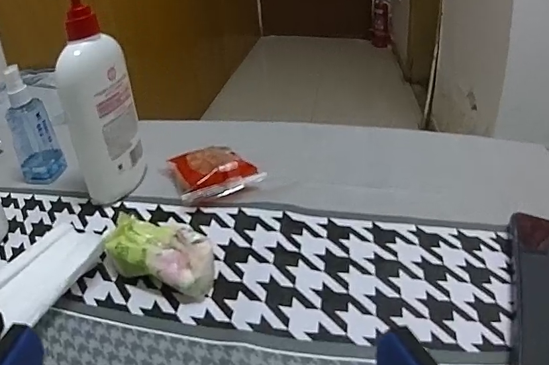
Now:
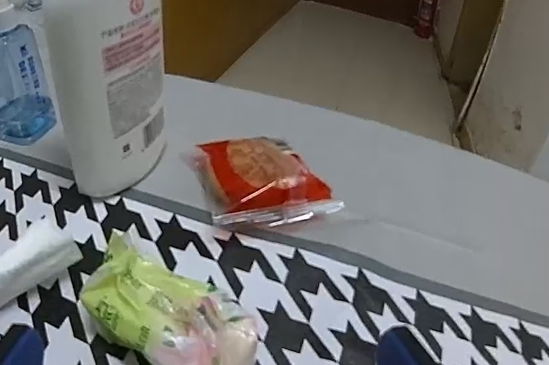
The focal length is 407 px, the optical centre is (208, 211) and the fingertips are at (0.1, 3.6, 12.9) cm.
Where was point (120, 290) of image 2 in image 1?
[127, 235]
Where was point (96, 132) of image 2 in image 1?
[99, 159]
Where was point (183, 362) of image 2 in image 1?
[168, 264]
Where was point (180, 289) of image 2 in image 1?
[163, 232]
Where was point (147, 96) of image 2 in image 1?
[128, 131]
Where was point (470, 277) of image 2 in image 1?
[376, 205]
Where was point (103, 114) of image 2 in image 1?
[102, 146]
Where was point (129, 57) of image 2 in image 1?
[113, 107]
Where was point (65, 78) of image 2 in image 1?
[75, 126]
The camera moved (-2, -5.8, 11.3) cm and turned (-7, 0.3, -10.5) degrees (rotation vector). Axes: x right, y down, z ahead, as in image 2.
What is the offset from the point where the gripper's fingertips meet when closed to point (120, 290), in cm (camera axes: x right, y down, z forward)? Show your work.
In image 1: (127, 235)
Lens distortion: small
Corrected for the turn = (127, 235) rotated by (7, -0.3, 10.5) degrees = (126, 170)
Shift in y = 170 − 290 = -120 px
Pixels from centre = 170 − 211 = -41 px
Depth = (focal length × move down − pixels from centre × move ahead) ÷ shift = (407 × (-5.8) − (-41) × 11.3) ÷ (-120) = (-2360.6 − (-463.3)) ÷ (-120) = -1897.3 ÷ (-120) = 15.8 cm
Right of the camera ≈ -3.5 cm
Down from the camera ≈ 3.2 cm
Offset = (right, down, depth) − fingertips = (-3.5, 3.2, 15.8) − (0.1, 3.6, 12.9) = (-3.6, -0.4, 2.9) cm
Would closing now pinch that exact spot? no
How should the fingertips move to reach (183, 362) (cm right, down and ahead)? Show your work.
In image 1: (168, 264)
Lens distortion: small
Corrected for the turn = (168, 264) rotated by (7, -0.3, 10.5) degrees = (162, 206)
Shift in y = 206 − 362 = -156 px
Pixels from centre = 206 − 211 = -5 px
Depth = (focal length × move down − pixels from centre × move ahead) ÷ shift = (407 × (-5.8) − (-5) × 11.3) ÷ (-156) = (-2360.6 − (-56.5)) ÷ (-156) = -2304.1 ÷ (-156) = 14.8 cm
Right of the camera ≈ -1.0 cm
Down from the camera ≈ 5.7 cm
Offset = (right, down, depth) − fingertips = (-1.0, 5.7, 14.8) − (0.1, 3.6, 12.9) = (-1.1, 2.1, 1.9) cm
Would closing now pinch that exact spot? no
